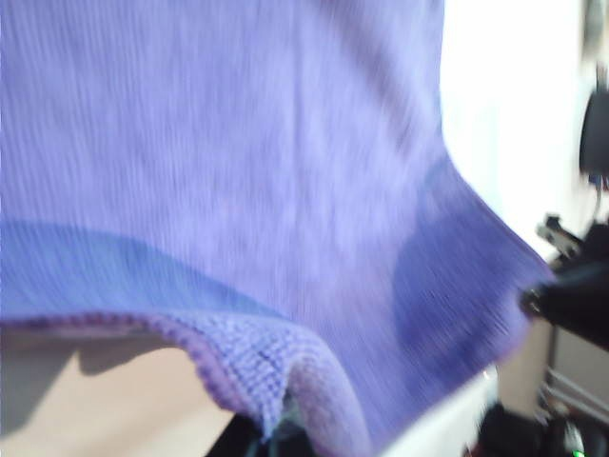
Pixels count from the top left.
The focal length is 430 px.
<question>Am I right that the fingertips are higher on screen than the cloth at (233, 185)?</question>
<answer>no</answer>
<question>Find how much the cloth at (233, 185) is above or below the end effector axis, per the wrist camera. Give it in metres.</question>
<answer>0.008 meters up</answer>
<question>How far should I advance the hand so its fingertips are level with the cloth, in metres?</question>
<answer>about 0.102 meters</answer>
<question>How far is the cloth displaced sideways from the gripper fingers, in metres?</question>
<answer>0.025 meters to the left</answer>
